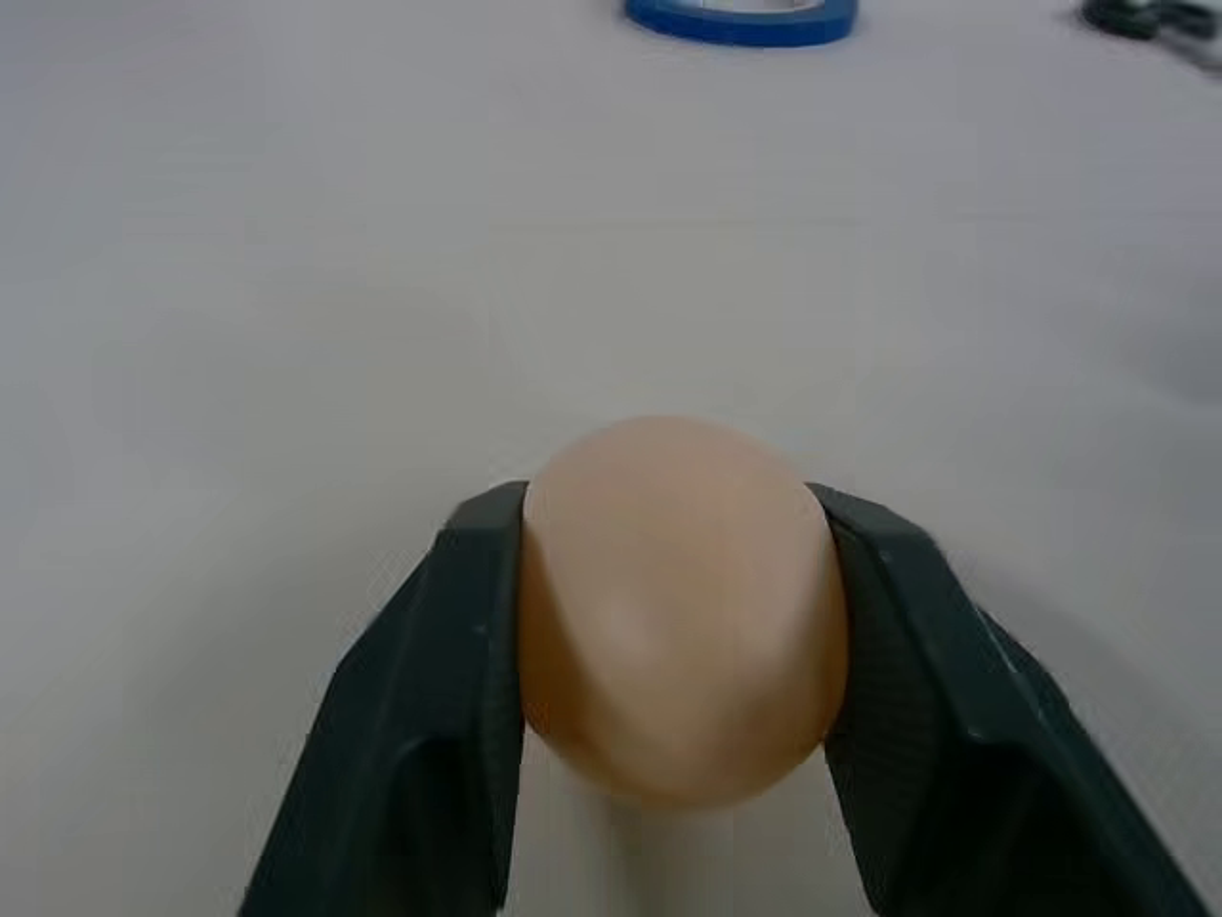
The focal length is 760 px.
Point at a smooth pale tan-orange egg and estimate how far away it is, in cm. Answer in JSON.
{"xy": [682, 600], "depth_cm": 7.2}
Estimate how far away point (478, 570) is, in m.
0.07
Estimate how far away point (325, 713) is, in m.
0.06
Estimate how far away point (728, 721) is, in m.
0.07
